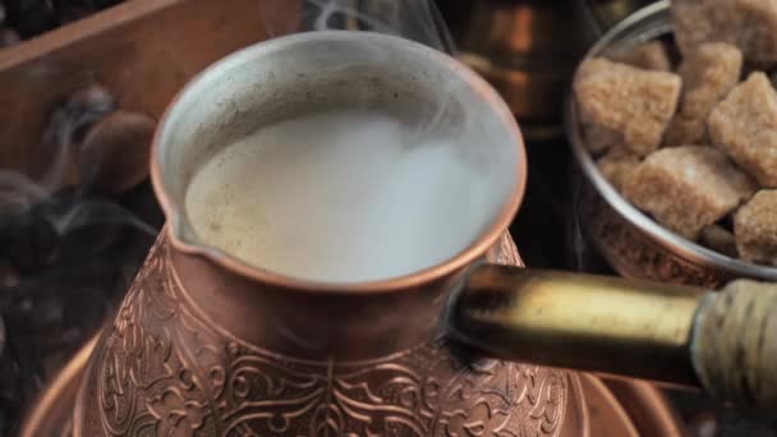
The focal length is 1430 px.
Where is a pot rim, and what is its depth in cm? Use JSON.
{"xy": [348, 286], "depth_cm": 23.4}
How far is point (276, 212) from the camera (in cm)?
27.4
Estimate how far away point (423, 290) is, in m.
0.239
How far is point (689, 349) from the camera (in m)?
0.231
